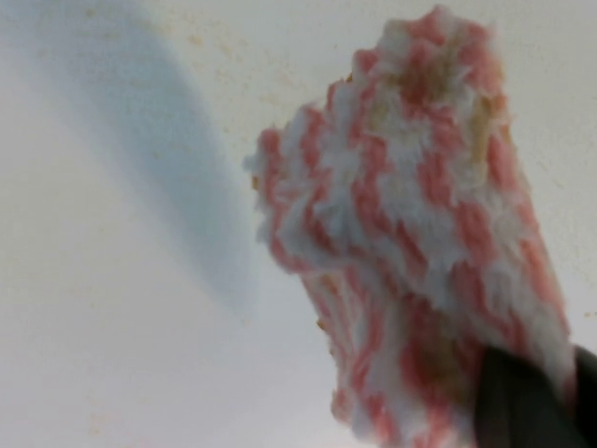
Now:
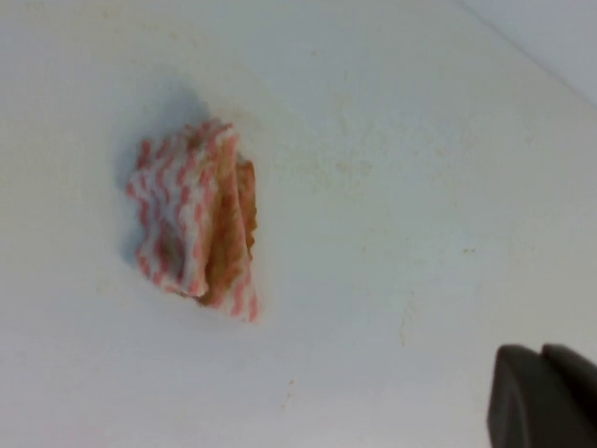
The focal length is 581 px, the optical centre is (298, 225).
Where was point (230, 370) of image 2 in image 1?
out of view
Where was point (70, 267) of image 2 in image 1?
[54, 413]
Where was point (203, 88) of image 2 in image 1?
[231, 133]
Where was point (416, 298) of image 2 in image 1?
hidden
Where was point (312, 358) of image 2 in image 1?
out of view
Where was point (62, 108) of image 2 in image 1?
[24, 184]
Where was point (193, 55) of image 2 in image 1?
[214, 86]
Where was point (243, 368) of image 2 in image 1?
out of view
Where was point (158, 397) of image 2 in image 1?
out of view
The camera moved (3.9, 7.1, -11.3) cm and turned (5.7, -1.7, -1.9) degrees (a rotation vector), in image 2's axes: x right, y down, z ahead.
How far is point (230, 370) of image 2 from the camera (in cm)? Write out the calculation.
In image 1: out of view, so can't triangulate
Estimated depth ≈ 37.9 cm
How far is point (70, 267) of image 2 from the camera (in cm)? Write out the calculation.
In image 1: (54, 413)
Lens distortion: small
Corrected for the turn = (54, 413) rotated by (-5.7, 1.7, 1.9) degrees = (58, 468)
Shift in y = 468 - 267 = 201 px
Pixels from centre = 468 - 225 = 243 px
Depth = (focal length * move down - pixels from centre * move ahead) / shift = (581 * 7.1 - 243 * (-11.3)) / 201 = (4125.1 - (-2745.9)) / 201 = 6871 / 201 = 34.2 cm
